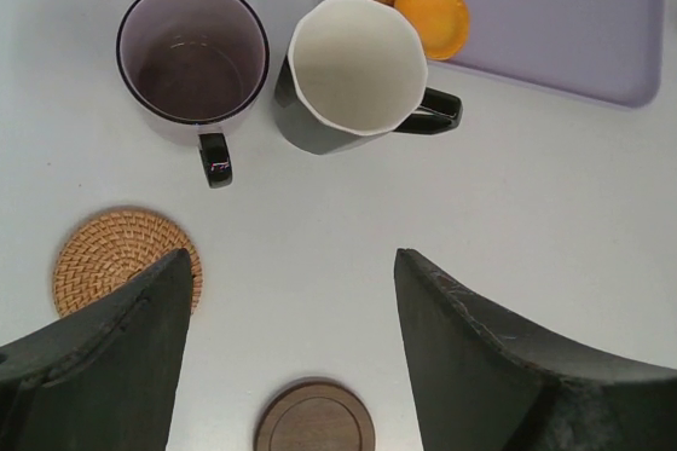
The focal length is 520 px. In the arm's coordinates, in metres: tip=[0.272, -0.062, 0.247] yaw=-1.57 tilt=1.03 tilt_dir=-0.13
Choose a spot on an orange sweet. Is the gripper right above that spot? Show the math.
Orange sweet: pixel (429, 3)
Going straight down, the gripper lands at: (231, 265)
Gap right in the picture ≈ 0.149 m
Gap up in the picture ≈ 0.201 m
Picture right, in the arm's axes = (cos(yaw), sin(yaw)) = (cos(-1.57), sin(-1.57)) = (0.001, -1.000)
Picture up, in the arm's axes = (-sin(yaw), cos(yaw)) = (1.000, 0.001)
Move = gap right * picture right + gap up * picture up = 0.149 * (0.001, -1.000) + 0.201 * (1.000, 0.001) = (0.201, -0.149) m
New position = tip + move = (0.272, -0.062) + (0.201, -0.149) = (0.473, -0.211) m
Distance to move = sqrt(0.201^2 + (-0.149)^2) = 0.250 m
Lined up (within 0.02 m)? 0.250 >= 0.02, so no
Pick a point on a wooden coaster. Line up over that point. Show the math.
Wooden coaster: pixel (316, 431)
Going straight down, the gripper lands at: (231, 265)
Gap right in the picture ≈ 0.063 m
Gap up in the picture ≈ -0.120 m
Picture right, in the arm's axes = (cos(yaw), sin(yaw)) = (cos(-1.57), sin(-1.57)) = (0.001, -1.000)
Picture up, in the arm's axes = (-sin(yaw), cos(yaw)) = (1.000, 0.001)
Move = gap right * picture right + gap up * picture up = 0.063 * (0.001, -1.000) + (-0.120) * (1.000, 0.001) = (-0.120, -0.063) m
New position = tip + move = (0.272, -0.062) + (-0.120, -0.063) = (0.152, -0.125) m
Distance to move = sqrt((-0.120)^2 + (-0.063)^2) = 0.136 m
Lined up before the move (within 0.02 m)? 0.136 >= 0.02, so no
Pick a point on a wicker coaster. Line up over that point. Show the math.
Wicker coaster: pixel (123, 241)
Going straight down, the gripper lands at: (231, 265)
Gap right in the picture ≈ -0.075 m
Gap up in the picture ≈ 0.017 m
Picture right, in the arm's axes = (cos(yaw), sin(yaw)) = (cos(-1.57), sin(-1.57)) = (0.001, -1.000)
Picture up, in the arm's axes = (-sin(yaw), cos(yaw)) = (1.000, 0.001)
Move = gap right * picture right + gap up * picture up = -0.075 * (0.001, -1.000) + 0.017 * (1.000, 0.001) = (0.017, 0.075) m
New position = tip + move = (0.272, -0.062) + (0.017, 0.075) = (0.289, 0.013) m
Distance to move = sqrt(0.017^2 + 0.075^2) = 0.077 m
Lined up before the move (within 0.02 m)? 0.077 >= 0.02, so no
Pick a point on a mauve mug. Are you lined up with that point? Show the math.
Mauve mug: pixel (191, 32)
Going straight down, the gripper lands at: (231, 265)
Gap right in the picture ≈ -0.032 m
Gap up in the picture ≈ 0.162 m
Picture right, in the arm's axes = (cos(yaw), sin(yaw)) = (cos(-1.57), sin(-1.57)) = (0.001, -1.000)
Picture up, in the arm's axes = (-sin(yaw), cos(yaw)) = (1.000, 0.001)
Move = gap right * picture right + gap up * picture up = -0.032 * (0.001, -1.000) + 0.162 * (1.000, 0.001) = (0.162, 0.032) m
New position = tip + move = (0.272, -0.062) + (0.162, 0.032) = (0.434, -0.030) m
Distance to move = sqrt(0.162^2 + 0.032^2) = 0.165 m
Lined up (within 0.02 m)? 0.165 >= 0.02, so no
